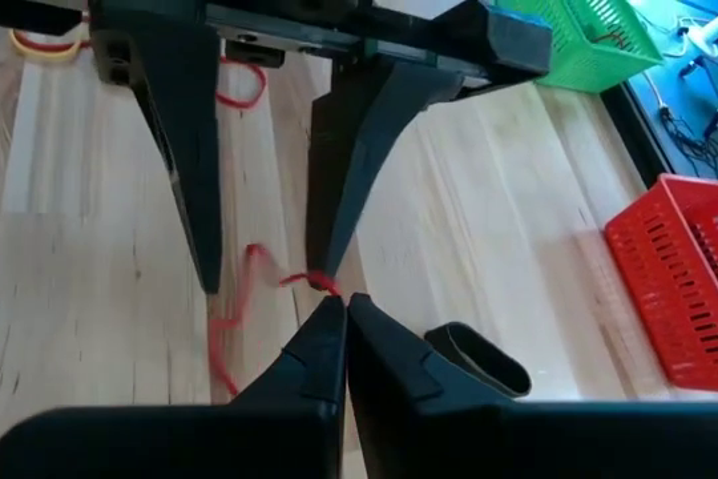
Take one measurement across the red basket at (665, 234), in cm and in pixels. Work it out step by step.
True span ≈ 13.8 cm
Edge pixels: (665, 174), (665, 371)
Span in the image = 371 - 174 = 197 px
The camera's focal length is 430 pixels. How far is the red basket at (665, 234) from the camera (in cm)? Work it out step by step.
Distance = focal length · true span / span in the image = 430 · 13.8 / 197 = 30.1 cm
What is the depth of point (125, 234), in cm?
20.2
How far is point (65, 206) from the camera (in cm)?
19.7
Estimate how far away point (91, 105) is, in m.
0.224
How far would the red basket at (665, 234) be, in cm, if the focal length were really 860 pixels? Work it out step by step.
Distance = focal length · true span / span in the image = 860 · 13.8 / 197 = 60.2 cm
